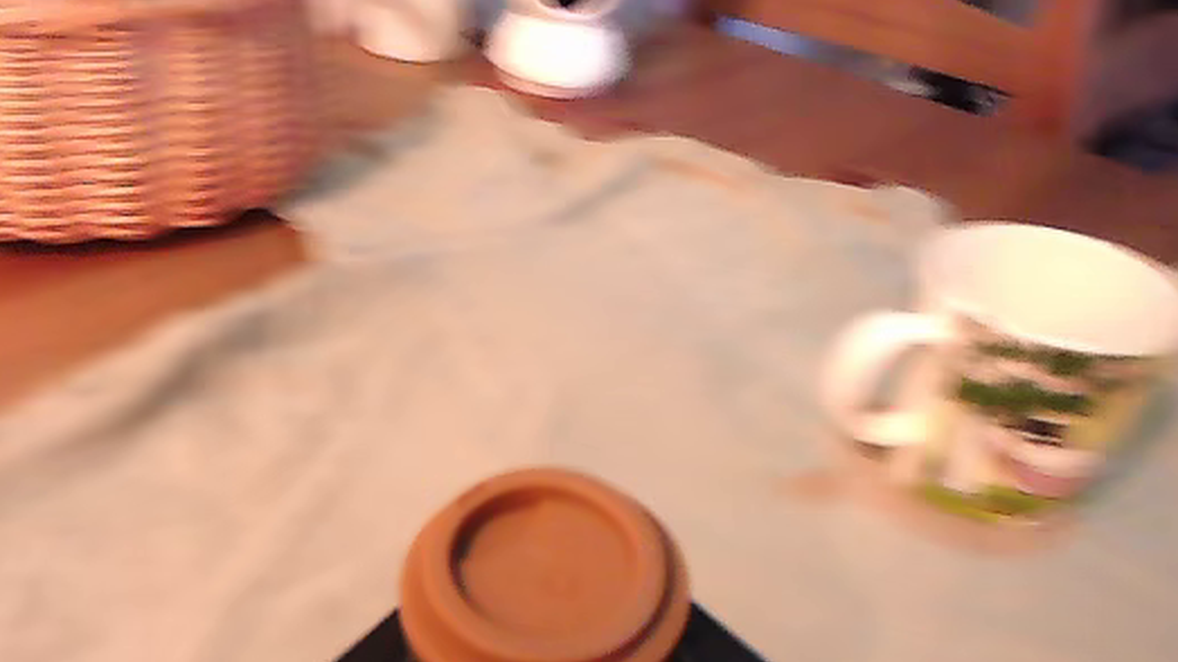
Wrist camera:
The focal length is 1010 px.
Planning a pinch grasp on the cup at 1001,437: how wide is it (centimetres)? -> Somewhere near 8.3 cm.
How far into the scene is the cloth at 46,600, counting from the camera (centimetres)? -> 30.6 cm, roughly.
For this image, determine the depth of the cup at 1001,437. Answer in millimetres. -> Somewhere near 333 mm.
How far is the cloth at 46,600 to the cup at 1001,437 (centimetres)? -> Straight line: 30.4 cm.
